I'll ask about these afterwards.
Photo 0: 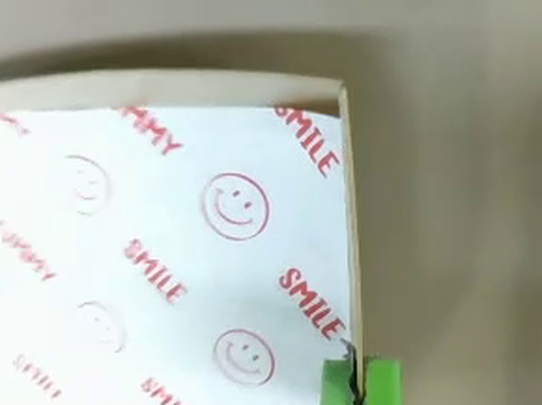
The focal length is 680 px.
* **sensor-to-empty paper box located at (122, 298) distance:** 19 cm.
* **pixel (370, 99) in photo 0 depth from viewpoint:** 16 cm.
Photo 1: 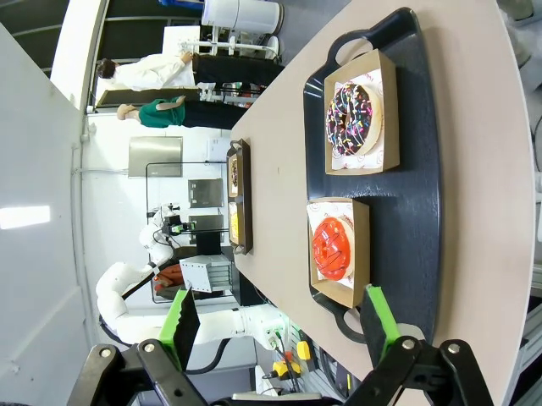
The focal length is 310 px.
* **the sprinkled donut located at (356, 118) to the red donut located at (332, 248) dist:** 18 cm.
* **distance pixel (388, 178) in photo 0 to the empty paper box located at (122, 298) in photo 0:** 8 cm.
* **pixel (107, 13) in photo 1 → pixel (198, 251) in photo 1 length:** 431 cm.
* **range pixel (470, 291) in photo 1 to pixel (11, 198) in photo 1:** 296 cm.
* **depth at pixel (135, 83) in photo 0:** 16 cm.
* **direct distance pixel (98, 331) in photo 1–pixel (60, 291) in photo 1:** 123 cm.
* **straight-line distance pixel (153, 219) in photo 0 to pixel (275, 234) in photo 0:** 3 cm.
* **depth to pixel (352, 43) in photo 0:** 16 cm.
